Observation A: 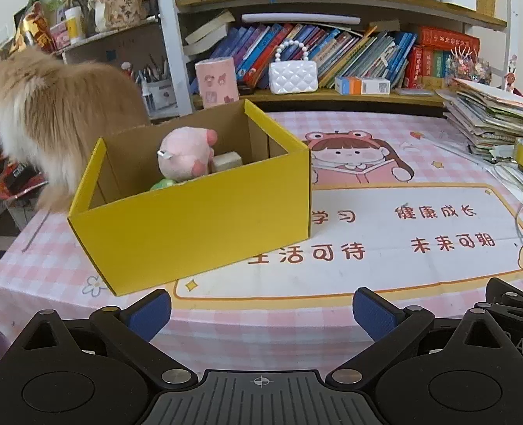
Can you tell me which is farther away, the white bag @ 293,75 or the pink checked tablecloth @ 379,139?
The white bag
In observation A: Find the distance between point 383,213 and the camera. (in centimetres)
36.7 centimeters
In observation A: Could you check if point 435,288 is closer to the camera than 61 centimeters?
Yes
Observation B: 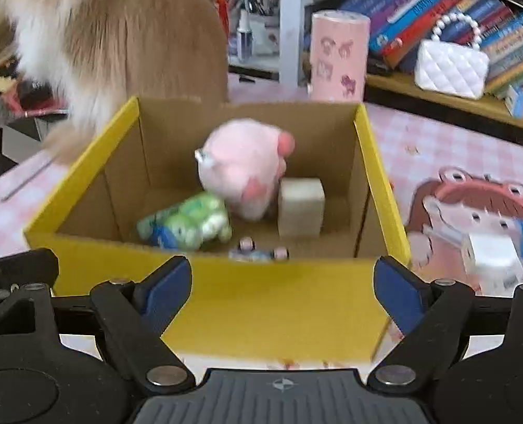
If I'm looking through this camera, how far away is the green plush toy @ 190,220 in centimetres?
34.7 centimeters
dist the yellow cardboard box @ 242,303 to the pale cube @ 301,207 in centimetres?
14.8 centimeters
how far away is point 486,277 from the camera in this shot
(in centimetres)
32.8 centimeters
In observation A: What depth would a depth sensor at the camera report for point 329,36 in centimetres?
65.7 centimeters
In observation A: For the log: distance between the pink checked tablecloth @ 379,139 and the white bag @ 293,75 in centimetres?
28.4 centimeters
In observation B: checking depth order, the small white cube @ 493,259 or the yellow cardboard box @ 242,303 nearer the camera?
The yellow cardboard box
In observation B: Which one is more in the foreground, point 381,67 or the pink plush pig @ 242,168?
The pink plush pig @ 242,168
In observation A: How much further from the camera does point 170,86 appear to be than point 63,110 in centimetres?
45.6 centimeters
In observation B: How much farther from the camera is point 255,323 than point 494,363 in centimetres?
18.9 centimeters
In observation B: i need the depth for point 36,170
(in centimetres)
47.6 centimeters
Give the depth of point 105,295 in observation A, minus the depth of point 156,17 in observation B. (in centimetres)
-11.9 centimeters
